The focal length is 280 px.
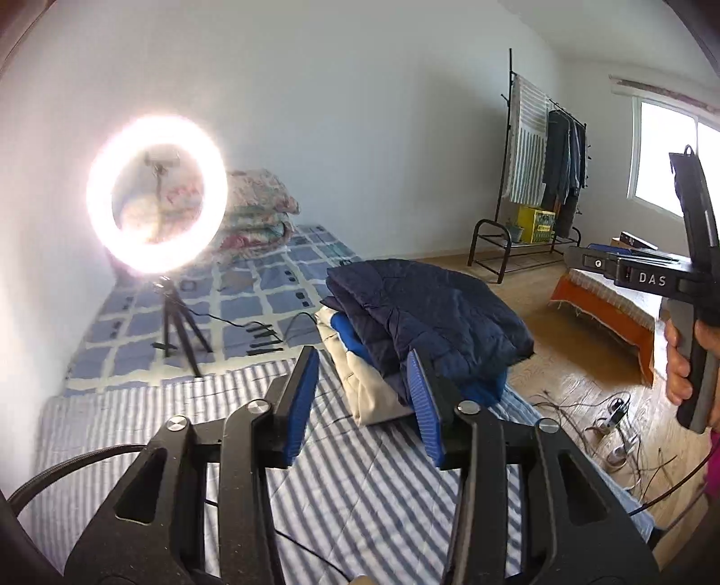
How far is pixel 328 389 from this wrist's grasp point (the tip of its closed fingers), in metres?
0.343

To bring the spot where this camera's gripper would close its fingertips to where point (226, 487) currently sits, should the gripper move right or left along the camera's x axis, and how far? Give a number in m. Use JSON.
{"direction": "left", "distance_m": 0.030}

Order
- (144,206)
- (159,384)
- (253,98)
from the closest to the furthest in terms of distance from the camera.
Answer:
1. (144,206)
2. (159,384)
3. (253,98)

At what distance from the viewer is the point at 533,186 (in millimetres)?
1551

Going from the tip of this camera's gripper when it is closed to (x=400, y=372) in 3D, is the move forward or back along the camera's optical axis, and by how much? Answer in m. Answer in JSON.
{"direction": "forward", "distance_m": 0.194}

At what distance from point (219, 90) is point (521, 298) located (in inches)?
76.01

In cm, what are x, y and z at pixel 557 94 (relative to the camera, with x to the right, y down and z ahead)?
(182.6, -176.0, 161.7)

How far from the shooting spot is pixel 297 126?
1185mm

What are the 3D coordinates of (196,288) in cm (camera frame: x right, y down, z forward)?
(-49.2, 1.4, 72.8)

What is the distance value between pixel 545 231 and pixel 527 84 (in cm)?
108.5

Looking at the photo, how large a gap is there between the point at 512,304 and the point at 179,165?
153.3 cm

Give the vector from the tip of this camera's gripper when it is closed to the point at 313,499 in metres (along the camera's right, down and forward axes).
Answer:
(-0.058, 0.229, 0.129)

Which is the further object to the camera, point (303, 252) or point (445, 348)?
point (303, 252)

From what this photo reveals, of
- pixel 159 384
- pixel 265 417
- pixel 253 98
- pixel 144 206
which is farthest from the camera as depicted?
pixel 253 98

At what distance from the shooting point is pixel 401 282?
490 millimetres

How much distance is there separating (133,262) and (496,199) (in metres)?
2.227

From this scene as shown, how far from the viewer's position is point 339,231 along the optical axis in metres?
1.524

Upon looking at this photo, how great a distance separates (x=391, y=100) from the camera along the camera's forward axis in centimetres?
130.5

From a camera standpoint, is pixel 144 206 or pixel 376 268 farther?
pixel 376 268

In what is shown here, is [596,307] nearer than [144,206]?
No

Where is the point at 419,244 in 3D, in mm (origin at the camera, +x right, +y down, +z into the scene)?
(387, -263, 1799)

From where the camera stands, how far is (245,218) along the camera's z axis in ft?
2.870

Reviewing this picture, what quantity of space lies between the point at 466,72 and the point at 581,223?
1825 mm

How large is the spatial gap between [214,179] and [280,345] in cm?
34.7

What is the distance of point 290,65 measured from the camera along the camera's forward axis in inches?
40.09

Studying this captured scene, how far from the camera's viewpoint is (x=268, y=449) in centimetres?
6.3

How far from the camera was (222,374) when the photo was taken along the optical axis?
17.76 inches
